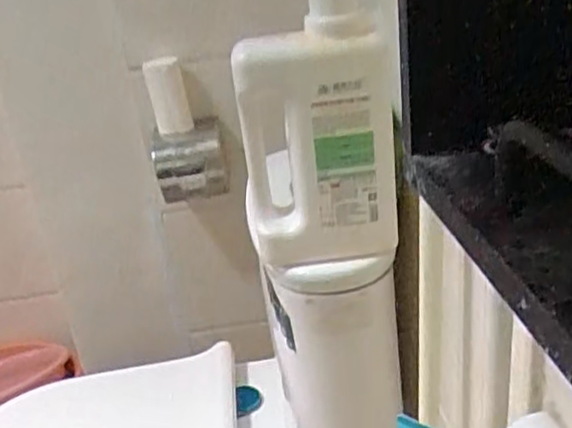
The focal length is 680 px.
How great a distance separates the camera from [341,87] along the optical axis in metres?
0.68

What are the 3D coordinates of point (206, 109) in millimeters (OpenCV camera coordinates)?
(-151, -198, 1313)

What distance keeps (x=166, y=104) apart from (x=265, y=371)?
545 mm

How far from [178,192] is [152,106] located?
0.18m

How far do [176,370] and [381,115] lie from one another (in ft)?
2.25

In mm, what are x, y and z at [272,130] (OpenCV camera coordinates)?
(-16, -102, 846)

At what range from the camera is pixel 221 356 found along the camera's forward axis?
1.19 m

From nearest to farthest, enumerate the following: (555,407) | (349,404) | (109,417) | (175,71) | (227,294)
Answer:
(555,407)
(349,404)
(109,417)
(175,71)
(227,294)

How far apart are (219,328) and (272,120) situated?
90.3 cm

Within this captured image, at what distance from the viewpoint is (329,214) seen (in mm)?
740

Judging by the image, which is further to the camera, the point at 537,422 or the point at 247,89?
the point at 247,89

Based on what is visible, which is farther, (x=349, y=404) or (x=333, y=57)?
(x=349, y=404)

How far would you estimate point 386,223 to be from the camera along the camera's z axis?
742 millimetres

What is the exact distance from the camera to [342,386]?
887mm

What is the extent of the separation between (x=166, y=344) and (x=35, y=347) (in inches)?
14.87

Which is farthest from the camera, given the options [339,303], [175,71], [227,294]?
[227,294]

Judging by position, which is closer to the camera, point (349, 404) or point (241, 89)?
point (241, 89)

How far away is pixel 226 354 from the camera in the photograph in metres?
1.19

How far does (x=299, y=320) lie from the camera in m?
0.81

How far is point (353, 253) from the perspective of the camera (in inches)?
29.79

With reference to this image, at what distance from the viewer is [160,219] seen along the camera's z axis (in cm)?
150.2

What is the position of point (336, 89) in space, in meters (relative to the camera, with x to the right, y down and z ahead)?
(0.050, -0.122, 0.674)
